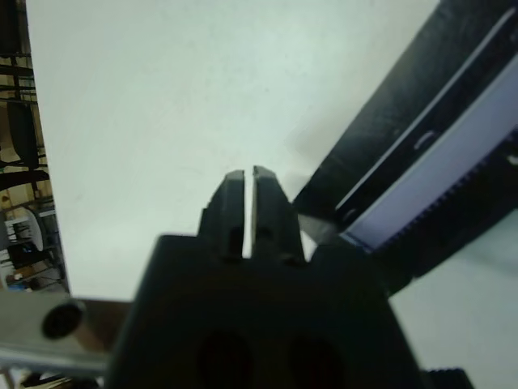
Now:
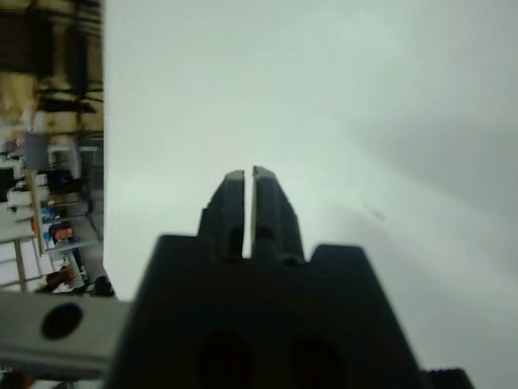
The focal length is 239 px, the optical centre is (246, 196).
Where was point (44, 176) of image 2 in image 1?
[4, 252]
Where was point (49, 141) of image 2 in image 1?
[7, 216]
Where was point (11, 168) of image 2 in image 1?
out of view
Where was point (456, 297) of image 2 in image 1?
out of view
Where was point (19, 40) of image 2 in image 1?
out of view
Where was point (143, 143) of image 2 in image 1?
[101, 254]
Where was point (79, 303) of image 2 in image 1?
on the gripper
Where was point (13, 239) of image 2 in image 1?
out of view
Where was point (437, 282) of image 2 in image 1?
out of view
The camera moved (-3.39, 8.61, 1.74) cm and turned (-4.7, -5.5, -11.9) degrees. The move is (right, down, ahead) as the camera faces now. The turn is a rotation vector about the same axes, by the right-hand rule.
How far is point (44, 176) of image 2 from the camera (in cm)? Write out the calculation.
Same point in image 1: (4, 252)
Lens distortion: too large to triangulate
Estimated depth ≈ 278.6 cm
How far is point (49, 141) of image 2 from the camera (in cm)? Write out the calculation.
Same point in image 1: (7, 216)
Lens distortion: too large to triangulate
Estimated depth ≈ 202.3 cm
